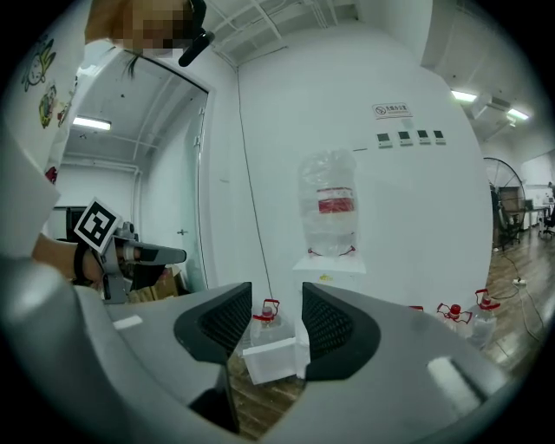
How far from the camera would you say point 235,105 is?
106.1 cm

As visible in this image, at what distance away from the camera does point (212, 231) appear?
903 mm

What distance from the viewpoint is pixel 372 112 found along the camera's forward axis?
56.5cm

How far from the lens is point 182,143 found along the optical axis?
148.3 cm

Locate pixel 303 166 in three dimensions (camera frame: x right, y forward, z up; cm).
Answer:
(11.7, 56.4, 24.5)

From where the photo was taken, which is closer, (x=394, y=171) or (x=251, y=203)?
(x=394, y=171)

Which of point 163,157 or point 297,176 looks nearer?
point 297,176

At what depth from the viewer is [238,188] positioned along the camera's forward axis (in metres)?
1.02

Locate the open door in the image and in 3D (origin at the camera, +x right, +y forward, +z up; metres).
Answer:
(179, 199), at (-1.252, 1.451, 0.258)

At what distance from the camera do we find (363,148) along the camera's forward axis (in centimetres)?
61.7

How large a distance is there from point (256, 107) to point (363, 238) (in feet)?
4.33

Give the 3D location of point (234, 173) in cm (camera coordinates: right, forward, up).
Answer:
(-36.0, 104.1, 39.6)

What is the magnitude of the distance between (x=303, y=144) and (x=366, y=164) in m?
0.40

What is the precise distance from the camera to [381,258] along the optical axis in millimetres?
593

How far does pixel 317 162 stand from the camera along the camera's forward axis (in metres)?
0.50

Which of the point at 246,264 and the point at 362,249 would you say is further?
the point at 246,264

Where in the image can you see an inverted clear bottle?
(329, 207)

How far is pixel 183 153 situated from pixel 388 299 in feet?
8.28

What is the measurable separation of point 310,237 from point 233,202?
727 millimetres
